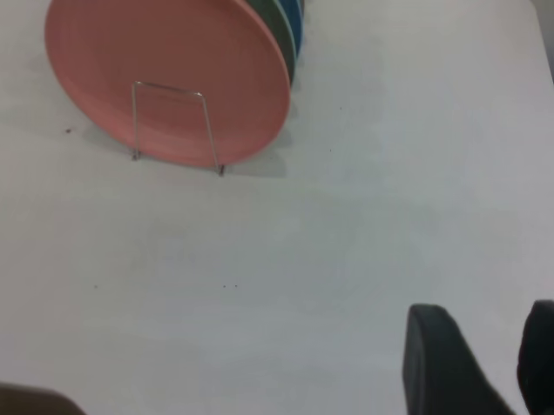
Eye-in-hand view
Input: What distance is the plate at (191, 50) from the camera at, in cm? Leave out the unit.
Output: 42.7
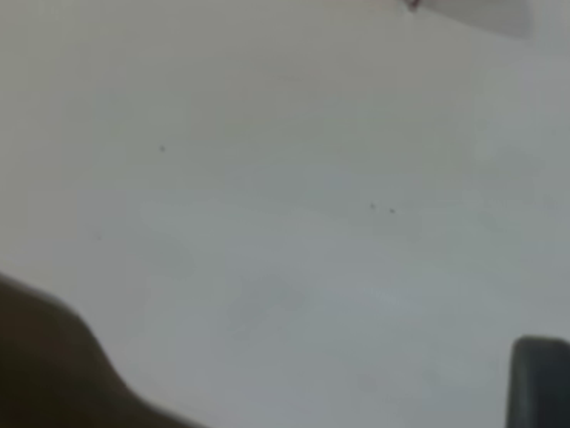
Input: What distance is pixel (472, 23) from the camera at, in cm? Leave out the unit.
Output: 48.6
